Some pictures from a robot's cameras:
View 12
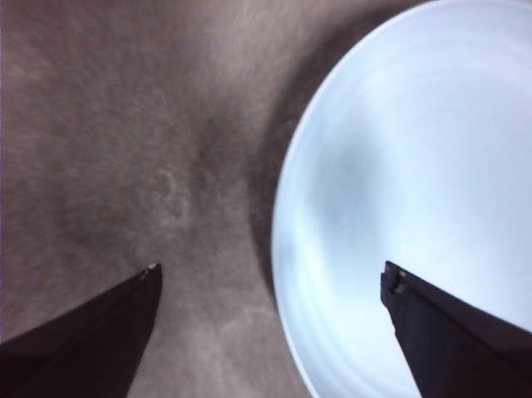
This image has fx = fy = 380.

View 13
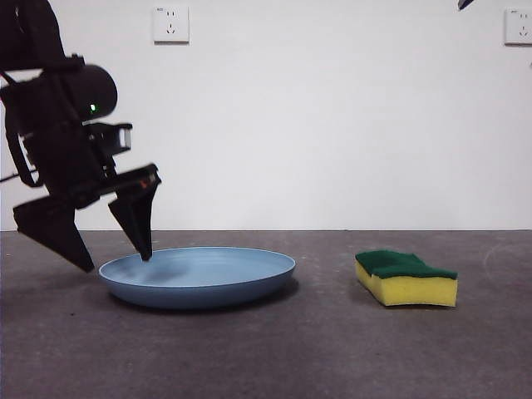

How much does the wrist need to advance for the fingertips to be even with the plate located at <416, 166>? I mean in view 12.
52 millimetres

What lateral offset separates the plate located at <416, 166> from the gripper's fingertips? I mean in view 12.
65 millimetres right

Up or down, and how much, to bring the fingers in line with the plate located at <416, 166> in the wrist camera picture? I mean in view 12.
26 millimetres up

